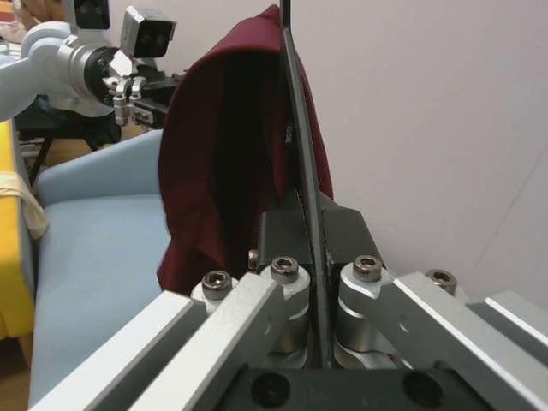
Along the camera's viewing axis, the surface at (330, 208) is 6.4 in out.
